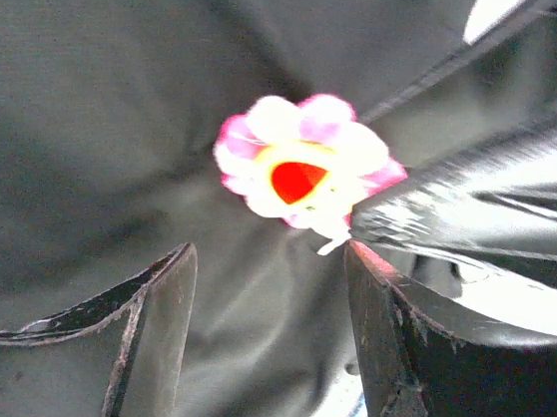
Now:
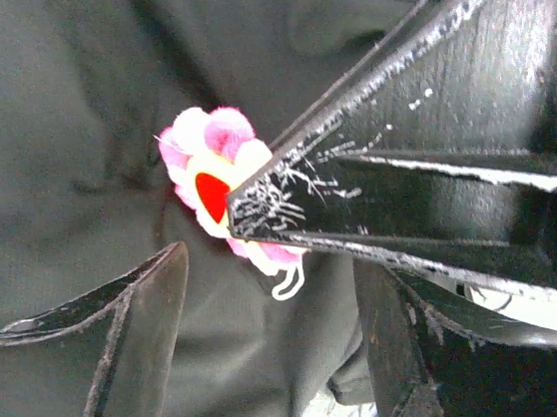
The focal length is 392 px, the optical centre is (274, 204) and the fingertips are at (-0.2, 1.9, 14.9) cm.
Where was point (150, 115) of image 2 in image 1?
[197, 102]
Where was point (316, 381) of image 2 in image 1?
[343, 362]
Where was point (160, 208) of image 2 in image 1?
[203, 198]
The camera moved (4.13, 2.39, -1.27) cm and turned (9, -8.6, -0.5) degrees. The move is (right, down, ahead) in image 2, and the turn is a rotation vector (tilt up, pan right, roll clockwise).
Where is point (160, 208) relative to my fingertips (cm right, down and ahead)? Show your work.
Same point in image 1: (203, 198)
Lens distortion: small
With the camera's turn undone = (203, 198) rotated by (-9, 8.6, 0.5) degrees = (262, 259)
Parallax in x = 262 − 160 = 102 px
Pixels from centre = 262 − 274 = -12 px
Depth = (focal length × move right − pixels from centre × move ahead) ÷ parallax = (392 × 4.13 − (-12) × (-1.27)) ÷ 102 = (1618.96 − 15.24) ÷ 102 = 1603.72 ÷ 102 = 15.7 cm
Right of the camera = (x − centre x) × depth ÷ focal length = (160 − 274) × 15.7 ÷ 392 = -4.6 cm
Down from the camera = (y − centre y) × depth ÷ focal length = (208 − 204) × 15.7 ÷ 392 = 0.2 cm
From the fingertips = (right, down, depth) − fingertips = (-4.6, 0.2, 15.7) − (-0.2, 1.9, 14.9) = (-4.4, -1.7, 0.8) cm
Between the fingers? no
